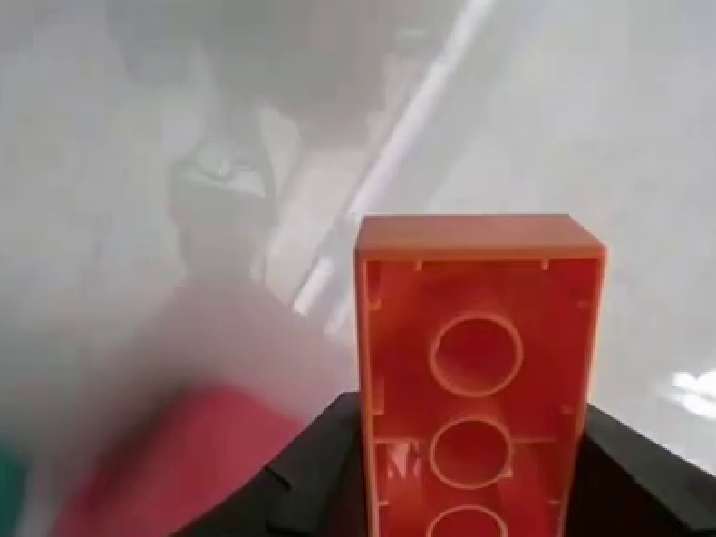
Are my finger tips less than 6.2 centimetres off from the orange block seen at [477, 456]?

Yes.

